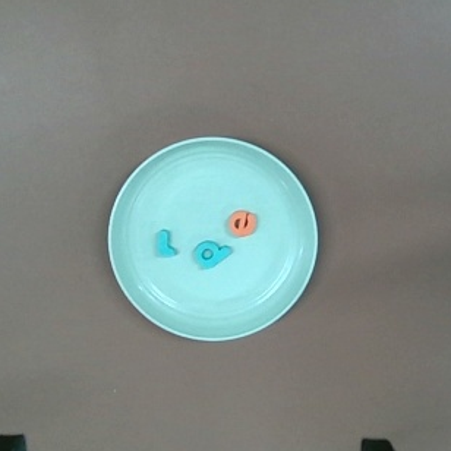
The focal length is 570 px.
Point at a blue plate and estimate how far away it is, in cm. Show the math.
Pixel: (205, 280)
Edges: (109, 239), (317, 239)
Apparent size = 317 - 109 = 208 px
Real size ≈ 19.8 cm
Distance = focal length × real size / apparent size = 570 × 19.8 / 208 = 54.3 cm
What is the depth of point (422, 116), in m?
0.541
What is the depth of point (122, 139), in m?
0.539
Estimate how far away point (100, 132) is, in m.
0.537
